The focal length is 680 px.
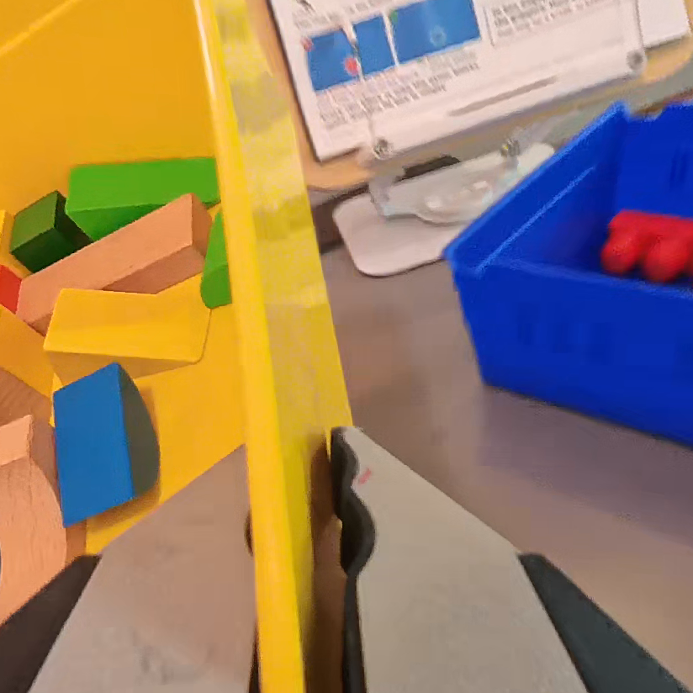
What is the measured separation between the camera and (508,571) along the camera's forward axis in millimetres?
89

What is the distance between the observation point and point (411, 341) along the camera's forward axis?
535 millimetres

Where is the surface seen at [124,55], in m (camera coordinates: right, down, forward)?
(-0.087, -0.106, 0.285)

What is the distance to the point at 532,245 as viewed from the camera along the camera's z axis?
484 mm

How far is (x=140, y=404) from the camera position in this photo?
0.764 feet

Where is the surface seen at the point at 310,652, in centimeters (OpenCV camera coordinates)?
(-0.5, 4.0, 8.2)

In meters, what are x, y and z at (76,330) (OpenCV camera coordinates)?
(-0.101, -0.002, 0.250)

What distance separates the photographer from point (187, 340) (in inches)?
9.89

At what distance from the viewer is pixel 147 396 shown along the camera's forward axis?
9.71 inches

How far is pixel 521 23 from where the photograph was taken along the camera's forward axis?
0.549 metres

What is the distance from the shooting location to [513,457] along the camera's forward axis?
0.413 metres

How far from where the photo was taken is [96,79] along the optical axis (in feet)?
0.946
